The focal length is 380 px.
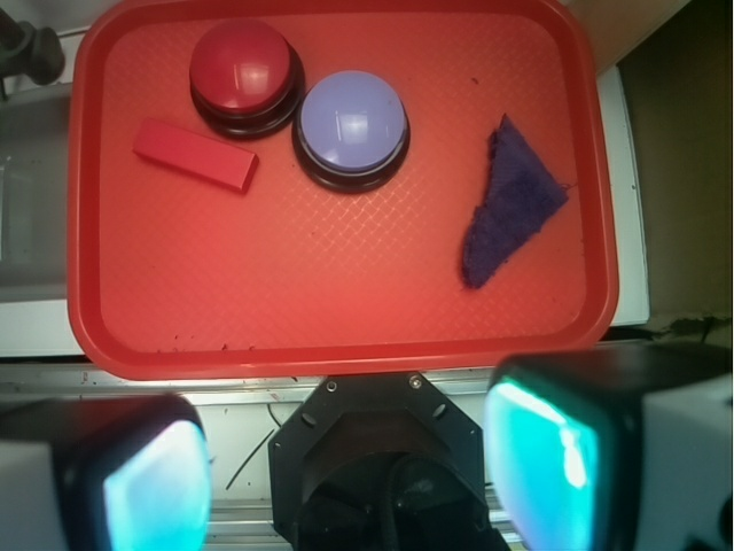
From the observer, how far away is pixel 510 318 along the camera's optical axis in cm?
27.6

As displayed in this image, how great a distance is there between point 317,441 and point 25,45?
1.185 feet

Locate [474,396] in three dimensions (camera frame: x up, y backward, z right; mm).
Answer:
(-85, -276, 93)

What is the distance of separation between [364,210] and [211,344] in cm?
14.7

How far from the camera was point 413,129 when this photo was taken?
0.923 feet

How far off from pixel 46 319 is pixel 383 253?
0.265 metres

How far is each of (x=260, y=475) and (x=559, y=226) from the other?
11.42 inches

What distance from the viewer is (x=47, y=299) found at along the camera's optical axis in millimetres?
279

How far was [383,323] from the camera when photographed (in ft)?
0.896

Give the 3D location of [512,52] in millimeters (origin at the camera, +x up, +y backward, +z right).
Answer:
(181, -287, 129)

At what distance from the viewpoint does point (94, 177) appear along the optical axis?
0.270 metres

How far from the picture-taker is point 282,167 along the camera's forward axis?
27.6 cm

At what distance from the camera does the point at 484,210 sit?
274mm

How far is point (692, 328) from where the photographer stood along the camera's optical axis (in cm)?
25.5

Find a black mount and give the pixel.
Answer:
(380, 458)
